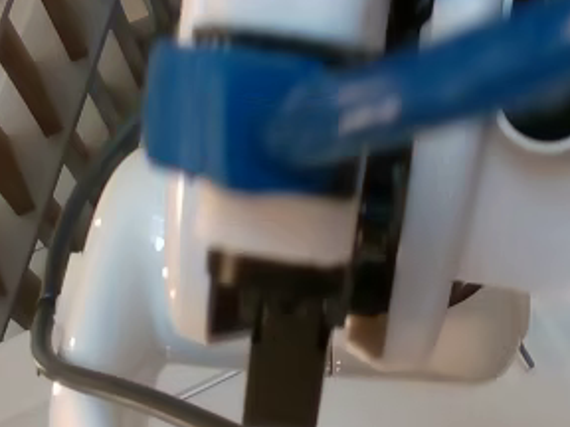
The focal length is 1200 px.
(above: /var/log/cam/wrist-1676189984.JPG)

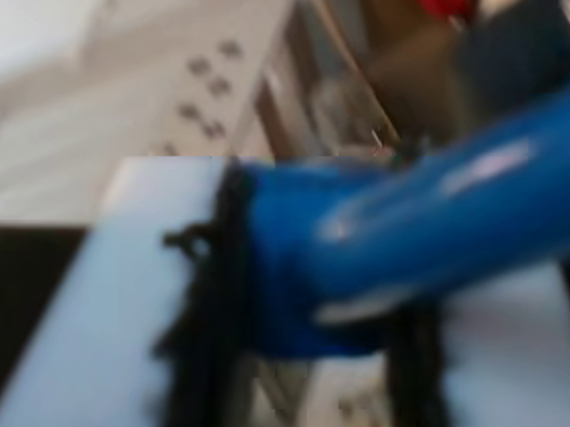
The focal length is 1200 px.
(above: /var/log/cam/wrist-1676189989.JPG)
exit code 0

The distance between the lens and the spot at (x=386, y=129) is 3.7 meters.
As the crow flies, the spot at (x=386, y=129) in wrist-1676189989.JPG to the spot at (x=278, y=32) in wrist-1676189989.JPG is 0.6 meters.
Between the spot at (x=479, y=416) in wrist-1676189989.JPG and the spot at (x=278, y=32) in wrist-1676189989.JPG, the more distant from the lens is the spot at (x=278, y=32) in wrist-1676189989.JPG.
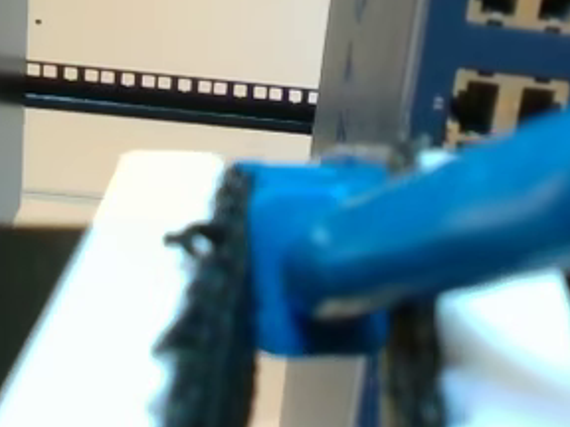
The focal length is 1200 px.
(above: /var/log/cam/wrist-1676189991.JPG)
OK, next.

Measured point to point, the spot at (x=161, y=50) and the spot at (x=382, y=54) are 3.3 meters apart.
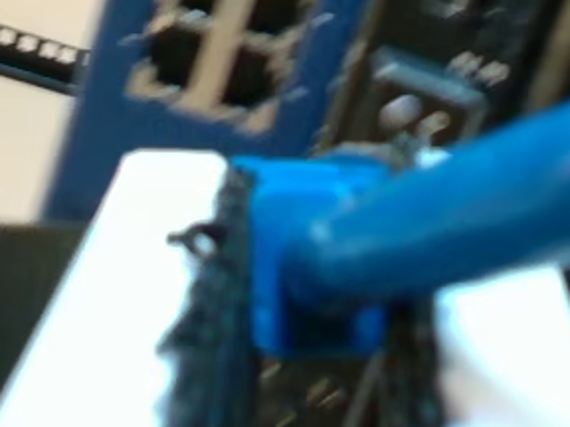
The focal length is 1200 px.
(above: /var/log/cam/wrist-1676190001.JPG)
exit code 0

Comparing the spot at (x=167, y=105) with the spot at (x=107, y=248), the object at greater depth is the spot at (x=167, y=105).
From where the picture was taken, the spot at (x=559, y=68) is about 0.2 meters away.
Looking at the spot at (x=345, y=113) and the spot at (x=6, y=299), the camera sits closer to the spot at (x=6, y=299).
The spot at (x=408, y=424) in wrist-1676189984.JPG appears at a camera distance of 1.6 meters.
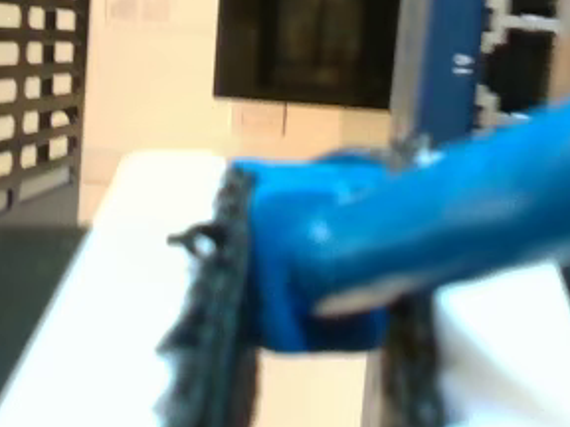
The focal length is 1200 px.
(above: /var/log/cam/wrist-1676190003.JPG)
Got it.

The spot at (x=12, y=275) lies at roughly 0.1 meters from the camera.
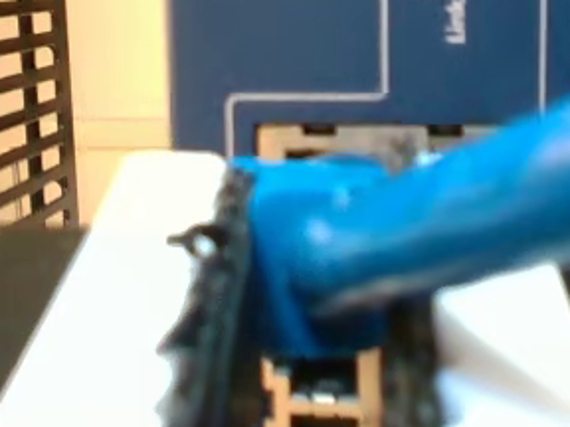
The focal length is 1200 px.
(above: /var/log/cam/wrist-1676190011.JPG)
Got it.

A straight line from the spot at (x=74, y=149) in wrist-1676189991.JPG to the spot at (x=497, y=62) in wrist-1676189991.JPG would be 2.8 meters long.
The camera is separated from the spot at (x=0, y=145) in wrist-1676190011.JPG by 0.5 meters.
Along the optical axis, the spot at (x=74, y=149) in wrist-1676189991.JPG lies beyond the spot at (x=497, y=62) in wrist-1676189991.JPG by 2.7 meters.
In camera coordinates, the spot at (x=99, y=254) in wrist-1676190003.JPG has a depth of 0.1 meters.
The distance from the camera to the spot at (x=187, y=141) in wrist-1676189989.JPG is 4.0 meters.
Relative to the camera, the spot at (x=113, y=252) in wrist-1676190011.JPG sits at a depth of 0.1 meters.
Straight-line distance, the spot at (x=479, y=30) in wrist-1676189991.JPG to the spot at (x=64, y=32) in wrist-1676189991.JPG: 3.4 meters.
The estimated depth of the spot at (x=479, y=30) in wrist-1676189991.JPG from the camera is 0.3 meters.
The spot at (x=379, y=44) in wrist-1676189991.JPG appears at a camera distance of 0.3 meters.
